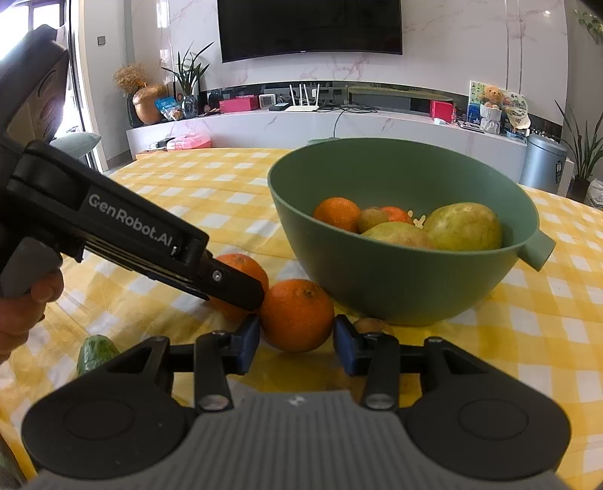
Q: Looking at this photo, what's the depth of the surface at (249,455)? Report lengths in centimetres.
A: 4.0
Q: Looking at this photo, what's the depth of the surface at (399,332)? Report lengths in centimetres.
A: 17.1
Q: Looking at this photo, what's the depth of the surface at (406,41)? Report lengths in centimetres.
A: 124.0
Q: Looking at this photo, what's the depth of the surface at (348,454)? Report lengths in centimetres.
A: 4.0
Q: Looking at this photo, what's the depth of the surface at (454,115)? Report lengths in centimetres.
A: 137.1
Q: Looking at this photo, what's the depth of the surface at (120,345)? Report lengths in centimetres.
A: 16.7
